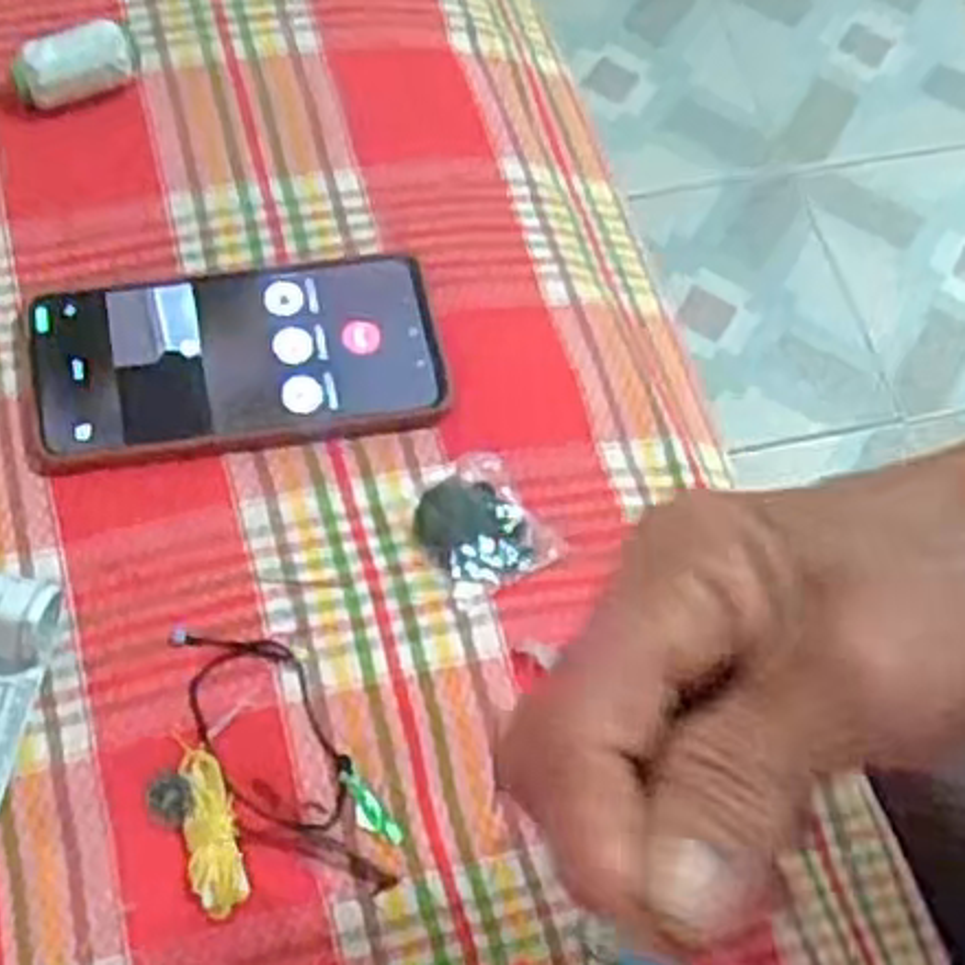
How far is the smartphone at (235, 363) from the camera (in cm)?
53.0
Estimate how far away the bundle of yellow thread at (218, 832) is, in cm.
45.5
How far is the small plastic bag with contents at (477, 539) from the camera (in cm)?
51.4
